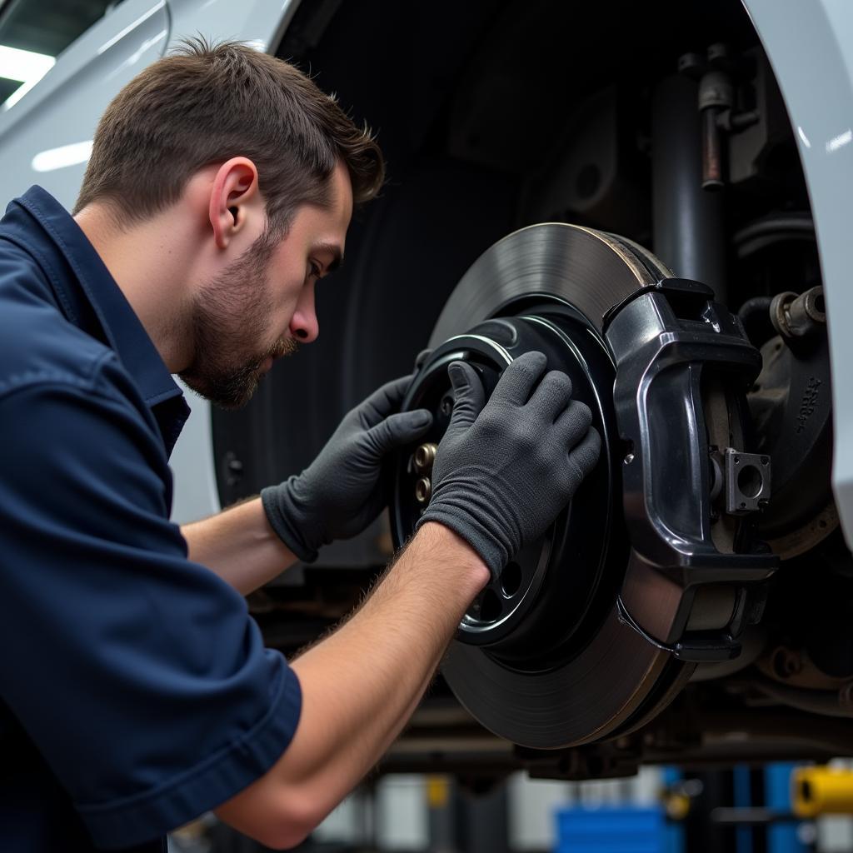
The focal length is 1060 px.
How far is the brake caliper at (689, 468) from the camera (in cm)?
79.7
